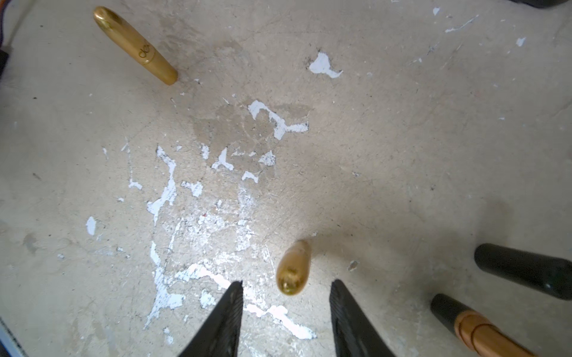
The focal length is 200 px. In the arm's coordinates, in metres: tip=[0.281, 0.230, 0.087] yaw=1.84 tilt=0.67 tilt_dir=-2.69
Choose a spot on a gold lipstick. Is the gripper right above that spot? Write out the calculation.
Gold lipstick: at (293, 269)
Where the gripper would land: (287, 288)
Offset right in the image ≈ 0.002 m
Offset up in the image ≈ 0.008 m
Image right, in the arm's axes = (cos(yaw), sin(yaw)) = (cos(1.84), sin(1.84)) = (-0.266, 0.964)
Image up, in the arm's axes = (-sin(yaw), cos(yaw)) = (-0.964, -0.266)
Move = offset right * image right + offset up * image up = 0.002 * (-0.266, 0.964) + 0.008 * (-0.964, -0.266) = (-0.008, 0.000) m
New position = tip + move = (0.281, 0.230) + (-0.008, 0.000) = (0.273, 0.230) m
Length of the move = sqrt((-0.008)^2 + 0.000^2) = 0.008 m
Lined up (within 0.02 m)? 0.008 < 0.02, so yes
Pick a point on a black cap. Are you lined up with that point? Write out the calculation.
Black cap: at (447, 311)
Where the gripper would land: (287, 288)
Offset right in the image ≈ 0.101 m
Offset up in the image ≈ -0.024 m
Image right, in the arm's axes = (cos(yaw), sin(yaw)) = (cos(1.84), sin(1.84)) = (-0.266, 0.964)
Image up, in the arm's axes = (-sin(yaw), cos(yaw)) = (-0.964, -0.266)
Move = offset right * image right + offset up * image up = 0.101 * (-0.266, 0.964) + (-0.024) * (-0.964, -0.266) = (-0.004, 0.104) m
New position = tip + move = (0.281, 0.230) + (-0.004, 0.104) = (0.277, 0.334) m
Length of the move = sqrt((-0.004)^2 + 0.104^2) = 0.104 m
Lined up (within 0.02 m)? 0.104 >= 0.02, so no
